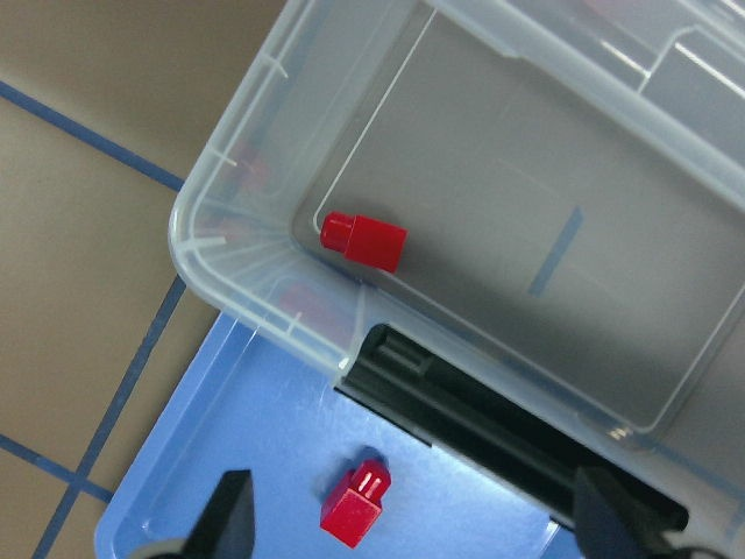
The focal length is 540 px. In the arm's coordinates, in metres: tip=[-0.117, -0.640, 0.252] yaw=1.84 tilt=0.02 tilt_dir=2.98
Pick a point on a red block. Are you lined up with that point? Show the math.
Red block: pixel (353, 507)
Going straight down, the gripper lands at: (402, 395)
Error right in the picture ≈ -0.030 m
Error up in the picture ≈ -0.127 m
Picture right, in the arm's axes = (cos(yaw), sin(yaw)) = (cos(1.84), sin(1.84)) = (-0.266, 0.964)
Picture up, in the arm's axes = (-sin(yaw), cos(yaw)) = (-0.964, -0.266)
Move = error right × picture right + error up × picture up = -0.030 × (-0.266, 0.964) + (-0.127) × (-0.964, -0.266) = (0.130, 0.005) m
Target = tip + move = (-0.117, -0.640) + (0.130, 0.005) = (0.013, -0.635) m
Length of the move = √(0.130² + 0.005²) = 0.130 m
Lined up (within 0.02 m)? 0.130 ≥ 0.02, so no
